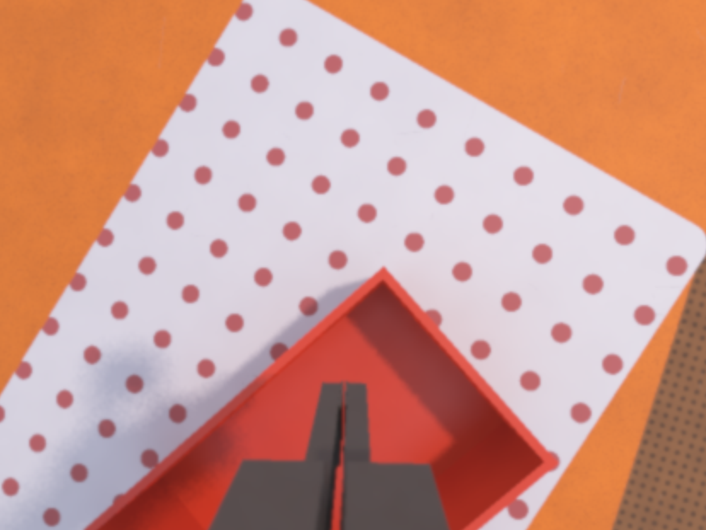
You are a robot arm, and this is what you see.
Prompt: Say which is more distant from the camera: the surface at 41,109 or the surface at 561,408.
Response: surface at 41,109

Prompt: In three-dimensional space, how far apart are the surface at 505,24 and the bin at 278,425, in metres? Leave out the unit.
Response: 0.344

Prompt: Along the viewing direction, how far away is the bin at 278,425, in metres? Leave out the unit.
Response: 0.297

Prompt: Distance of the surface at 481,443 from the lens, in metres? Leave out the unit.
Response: 0.280

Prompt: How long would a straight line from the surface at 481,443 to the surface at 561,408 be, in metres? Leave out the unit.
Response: 0.064

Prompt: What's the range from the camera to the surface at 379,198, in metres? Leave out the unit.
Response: 0.308

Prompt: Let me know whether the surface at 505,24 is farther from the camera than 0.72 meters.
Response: No

